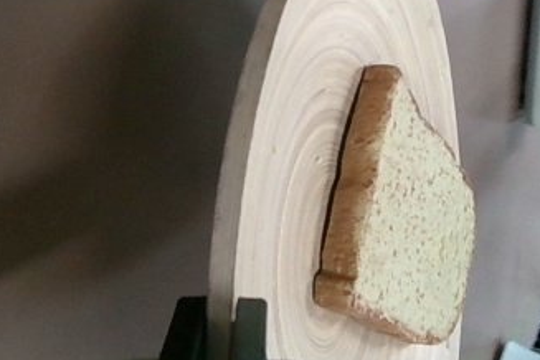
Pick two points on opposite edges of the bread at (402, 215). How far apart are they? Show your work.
Real span ≈ 9.8 cm
Endpoints: (379, 332), (422, 118)
Apparent span = sqrt((422 - 379)^2 + (332 - 118)^2) = 218 px
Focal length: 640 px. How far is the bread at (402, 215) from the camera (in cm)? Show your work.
Depth = focal length * real span / apparent span = 640 * 9.8 / 218 = 28.8 cm
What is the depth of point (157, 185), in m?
0.288
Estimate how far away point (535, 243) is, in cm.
132.3
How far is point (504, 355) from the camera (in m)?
1.106
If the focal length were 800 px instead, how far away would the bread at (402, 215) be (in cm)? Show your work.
Depth = focal length * real span / apparent span = 800 * 9.8 / 218 = 36.0 cm
